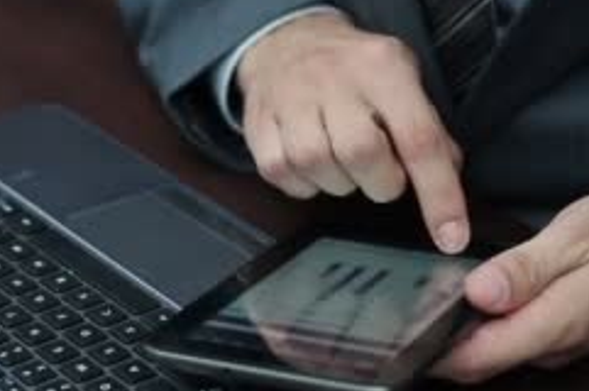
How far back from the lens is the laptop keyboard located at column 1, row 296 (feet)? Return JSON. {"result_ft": 4.3}
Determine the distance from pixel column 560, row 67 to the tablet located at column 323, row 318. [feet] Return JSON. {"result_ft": 1.0}
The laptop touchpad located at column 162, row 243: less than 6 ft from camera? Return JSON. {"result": true}
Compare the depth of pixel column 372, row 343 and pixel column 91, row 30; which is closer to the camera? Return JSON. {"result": "pixel column 372, row 343"}
